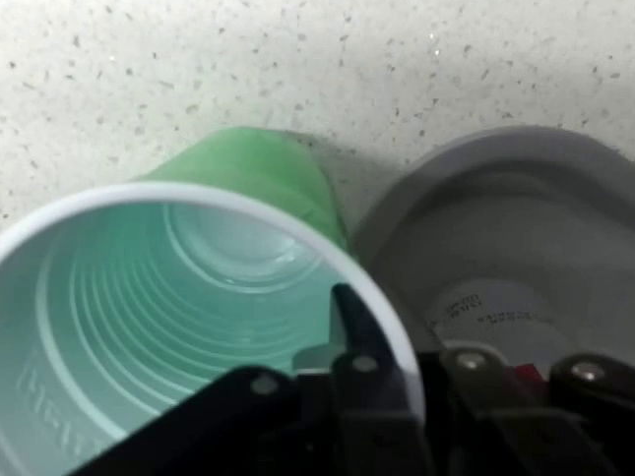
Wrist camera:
[request] Would point <428, 41> be more than 400 mm from the camera in this shot?
[reply] nope
[request] Give the 3D distance separating the cup seen at <156, 302> and point <428, 41>.
[reply] approximately 123 mm
[request] Any idea how far point <138, 334> is from point <450, 62>?
[reply] approximately 136 mm
